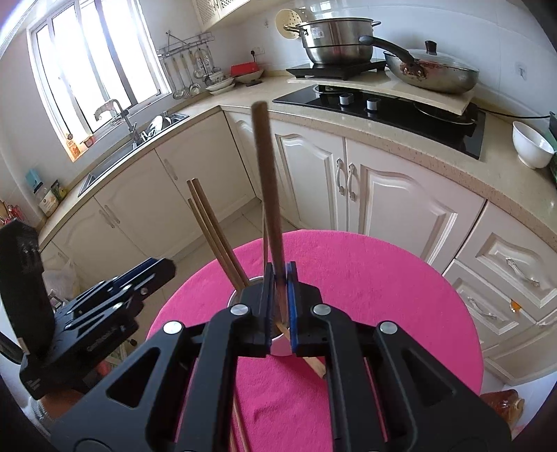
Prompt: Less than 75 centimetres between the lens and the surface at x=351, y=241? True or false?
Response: true

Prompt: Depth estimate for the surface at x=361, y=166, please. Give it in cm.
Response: 56.4 centimetres

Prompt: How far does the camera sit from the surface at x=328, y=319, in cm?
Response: 7.3 centimetres

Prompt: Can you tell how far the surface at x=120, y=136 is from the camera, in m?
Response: 1.173 metres

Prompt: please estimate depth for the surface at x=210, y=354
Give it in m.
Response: 0.053 metres

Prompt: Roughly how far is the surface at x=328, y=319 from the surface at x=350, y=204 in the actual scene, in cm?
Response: 68.6 centimetres

